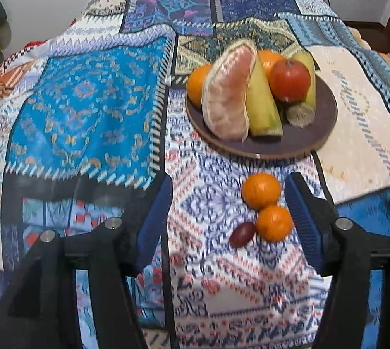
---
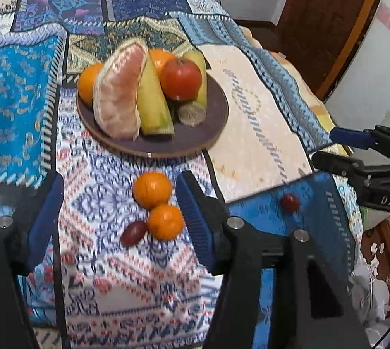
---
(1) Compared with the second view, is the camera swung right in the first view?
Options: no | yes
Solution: no
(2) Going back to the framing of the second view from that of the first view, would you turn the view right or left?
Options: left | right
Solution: right
